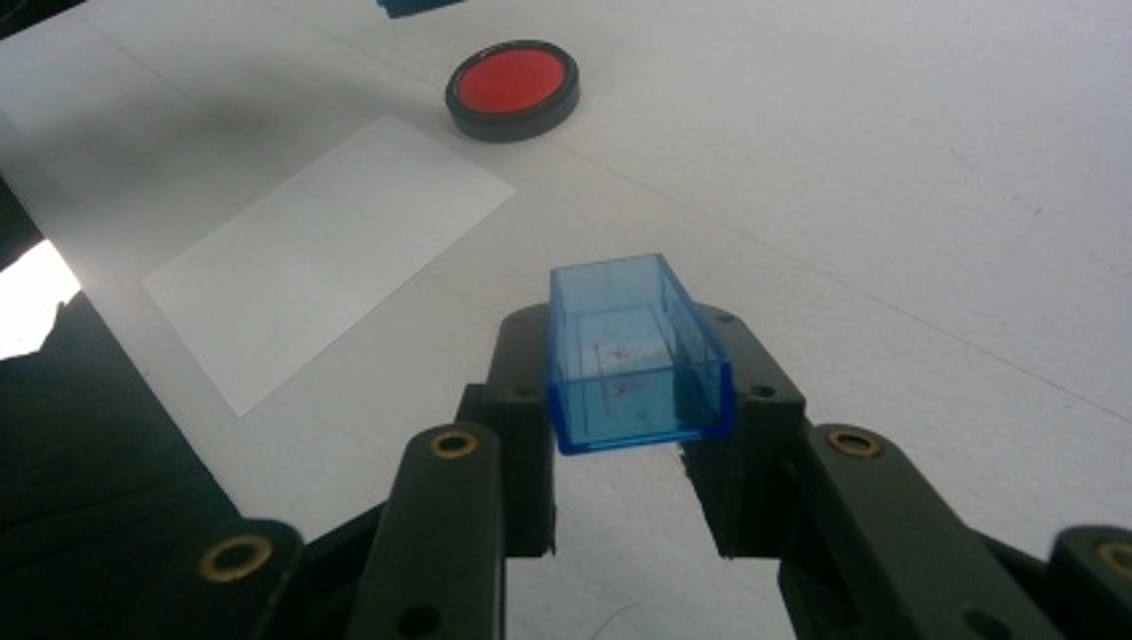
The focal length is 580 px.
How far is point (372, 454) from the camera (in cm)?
20.2
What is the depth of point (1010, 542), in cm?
15.7
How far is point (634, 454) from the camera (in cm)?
18.7
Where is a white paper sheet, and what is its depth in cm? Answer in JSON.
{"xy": [273, 286], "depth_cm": 25.4}
